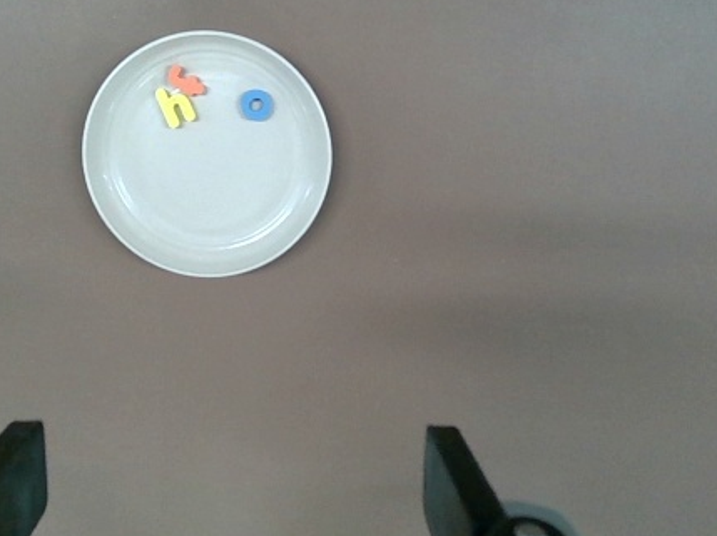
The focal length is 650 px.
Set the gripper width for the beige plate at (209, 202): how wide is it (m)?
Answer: 0.200 metres
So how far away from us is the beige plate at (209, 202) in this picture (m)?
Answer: 0.546 metres
